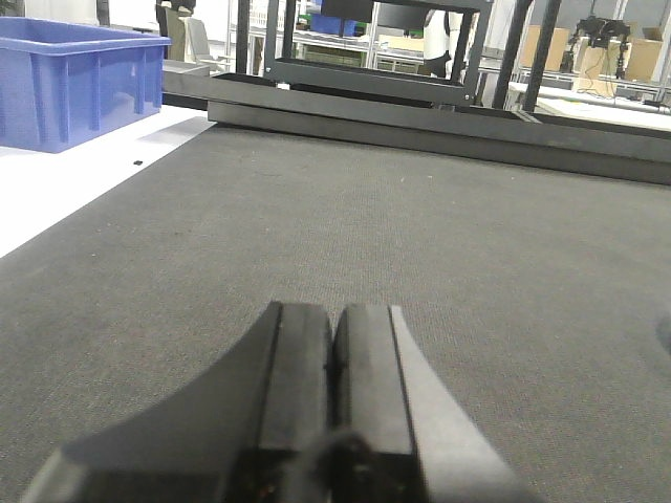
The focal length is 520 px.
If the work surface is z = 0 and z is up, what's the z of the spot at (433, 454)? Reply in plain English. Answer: Relative to the work surface, the height of the spot at (433, 454) is 159 mm.
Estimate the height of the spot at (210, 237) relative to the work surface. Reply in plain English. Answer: Measured up from the work surface, the spot at (210, 237) is at 0 mm.
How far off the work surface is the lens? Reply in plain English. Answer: The camera is 210 mm above the work surface.
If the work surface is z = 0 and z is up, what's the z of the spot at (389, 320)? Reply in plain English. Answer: The spot at (389, 320) is 156 mm above the work surface.
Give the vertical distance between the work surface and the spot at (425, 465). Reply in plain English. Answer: Measured up from the work surface, the spot at (425, 465) is at 160 mm.
